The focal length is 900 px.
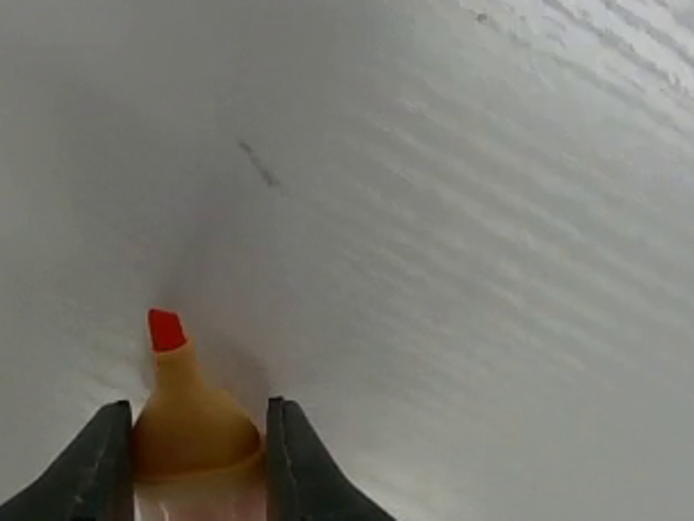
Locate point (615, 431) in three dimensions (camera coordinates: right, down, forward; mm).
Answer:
(46, 30, 161)

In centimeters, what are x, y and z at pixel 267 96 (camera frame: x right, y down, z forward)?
(-1.3, -2.6, 14.6)

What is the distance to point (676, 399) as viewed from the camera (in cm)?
16.0

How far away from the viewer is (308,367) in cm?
15.8

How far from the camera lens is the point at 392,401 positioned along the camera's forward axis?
16.0 centimetres

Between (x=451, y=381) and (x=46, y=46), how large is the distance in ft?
0.290

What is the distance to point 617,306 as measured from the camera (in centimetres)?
15.6

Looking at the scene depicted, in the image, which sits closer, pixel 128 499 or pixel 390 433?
pixel 128 499

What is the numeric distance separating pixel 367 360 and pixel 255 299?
0.073 ft

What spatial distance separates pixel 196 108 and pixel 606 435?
0.296ft

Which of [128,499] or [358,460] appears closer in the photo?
[128,499]

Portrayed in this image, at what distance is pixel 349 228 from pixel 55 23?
0.058 m

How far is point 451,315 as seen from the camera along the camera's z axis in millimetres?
156

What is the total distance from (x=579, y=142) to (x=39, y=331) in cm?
9.7

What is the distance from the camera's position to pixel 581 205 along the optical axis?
0.496 feet

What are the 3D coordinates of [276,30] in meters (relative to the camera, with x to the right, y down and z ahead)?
(-0.011, -0.036, 0.144)

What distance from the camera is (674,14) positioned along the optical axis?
144mm

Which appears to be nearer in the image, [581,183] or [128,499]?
[128,499]

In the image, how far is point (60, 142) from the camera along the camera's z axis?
0.148 meters

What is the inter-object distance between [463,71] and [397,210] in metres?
0.024

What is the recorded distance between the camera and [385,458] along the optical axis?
163mm
